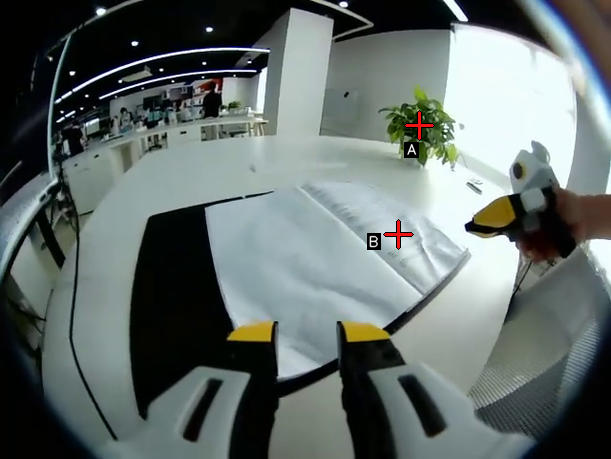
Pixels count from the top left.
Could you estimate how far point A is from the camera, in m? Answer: 0.673 m
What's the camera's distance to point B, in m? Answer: 0.285 m
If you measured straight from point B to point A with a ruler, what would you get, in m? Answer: 0.679 m
